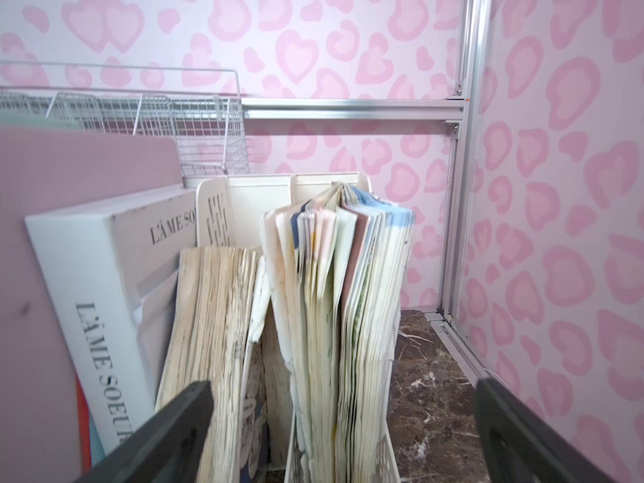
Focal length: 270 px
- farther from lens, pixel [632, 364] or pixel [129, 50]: Pixel [129, 50].
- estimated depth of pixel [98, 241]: 0.155 meters.
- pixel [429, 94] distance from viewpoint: 0.508 meters.
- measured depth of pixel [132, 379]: 0.180 meters.
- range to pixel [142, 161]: 0.258 meters.
